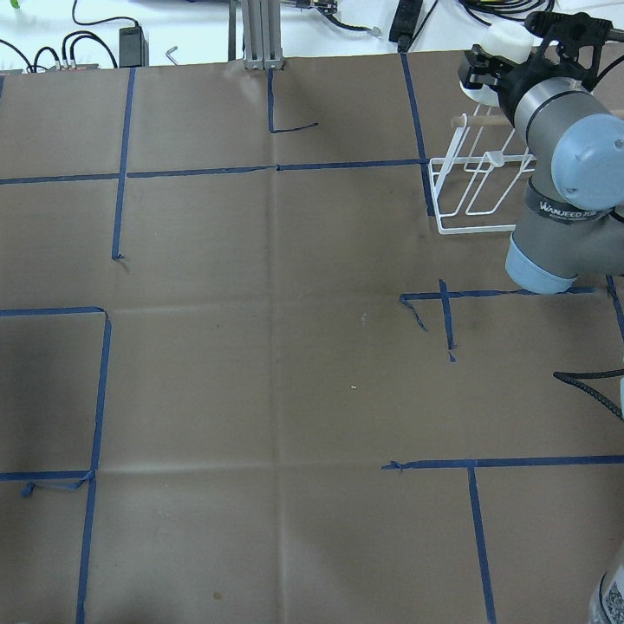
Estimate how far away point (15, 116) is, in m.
1.06
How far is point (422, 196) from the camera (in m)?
0.95
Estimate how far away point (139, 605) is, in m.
0.73
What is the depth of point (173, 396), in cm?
83.4
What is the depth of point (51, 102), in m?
1.08
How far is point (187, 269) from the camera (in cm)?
91.6
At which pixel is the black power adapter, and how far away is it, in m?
(133, 50), 1.193 m
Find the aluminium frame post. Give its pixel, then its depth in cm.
(261, 19), 97.5 cm
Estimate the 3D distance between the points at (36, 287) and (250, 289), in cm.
32.4
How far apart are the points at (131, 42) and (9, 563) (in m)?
0.97
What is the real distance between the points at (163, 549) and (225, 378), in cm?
23.3
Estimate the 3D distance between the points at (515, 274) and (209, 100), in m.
0.62
